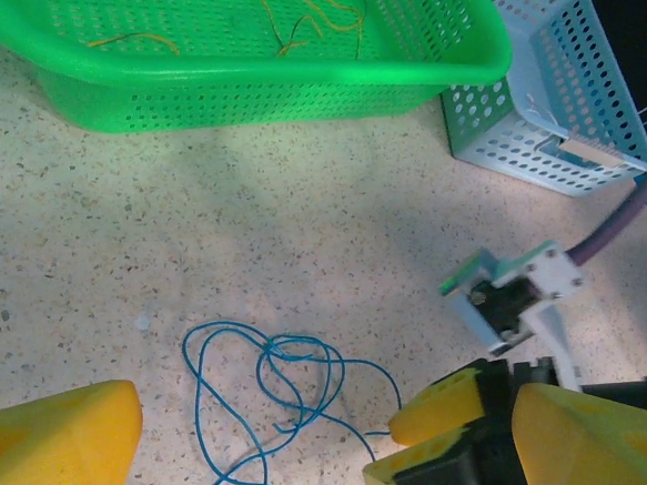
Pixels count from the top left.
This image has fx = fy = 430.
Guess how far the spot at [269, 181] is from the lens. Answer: 31.3 cm.
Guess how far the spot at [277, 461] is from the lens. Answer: 24.0 cm.
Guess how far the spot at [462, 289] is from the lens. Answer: 18.2 cm.
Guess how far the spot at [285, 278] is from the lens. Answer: 28.8 cm.
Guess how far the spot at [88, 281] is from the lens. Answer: 23.3 cm.
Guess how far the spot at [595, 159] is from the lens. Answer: 40.3 cm.
